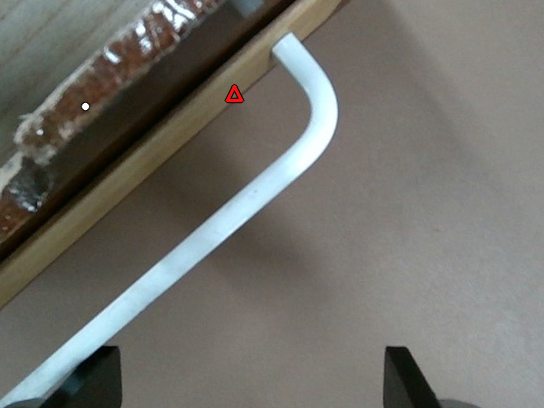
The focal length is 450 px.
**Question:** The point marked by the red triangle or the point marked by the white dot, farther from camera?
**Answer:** The point marked by the red triangle is farther.

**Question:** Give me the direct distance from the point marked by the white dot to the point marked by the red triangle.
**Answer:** About 2 inches, straight-line.

